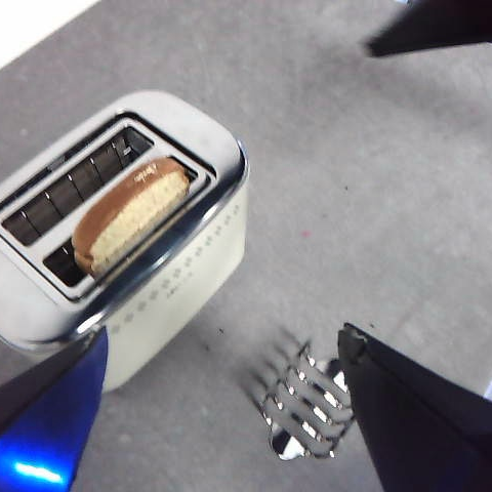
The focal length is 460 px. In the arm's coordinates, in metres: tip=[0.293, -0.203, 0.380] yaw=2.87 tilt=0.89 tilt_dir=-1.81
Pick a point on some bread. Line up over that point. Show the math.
Bread: pixel (132, 199)
Going straight down, the gripper lands at: (244, 470)
Error right in the picture ≈ -0.072 m
Error up in the picture ≈ 0.157 m
Picture right, in the arm's axes = (cos(yaw), sin(yaw)) = (cos(2.87), sin(2.87)) = (-0.963, 0.268)
Picture up, in the arm's axes = (-sin(yaw), cos(yaw)) = (-0.268, -0.963)
Move = error right × picture right + error up × picture up = -0.072 × (-0.963, 0.268) + 0.157 × (-0.268, -0.963) = (0.027, -0.170) m
Target = tip + move = (0.293, -0.203) + (0.027, -0.170) = (0.320, -0.373) m
Distance to move = √(0.027² + (-0.170)²) = 0.172 m
Lined up before the move (within 0.02 m)? 0.172 ≥ 0.02, so no
